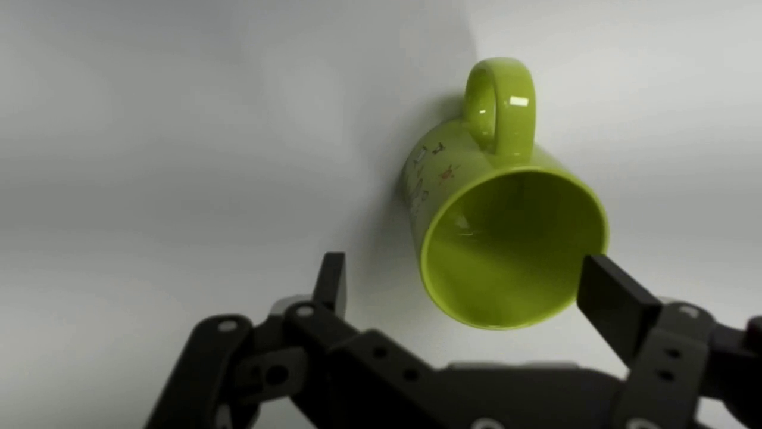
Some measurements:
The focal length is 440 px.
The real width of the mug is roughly 7.1 cm.
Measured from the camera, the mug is 25.8 cm away.
